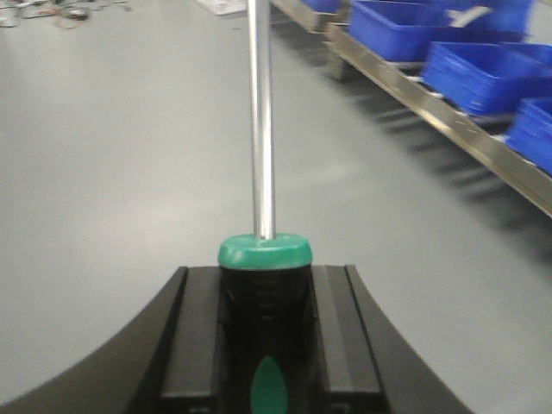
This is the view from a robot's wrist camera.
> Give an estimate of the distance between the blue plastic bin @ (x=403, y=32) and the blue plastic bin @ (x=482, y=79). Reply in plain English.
~414 mm
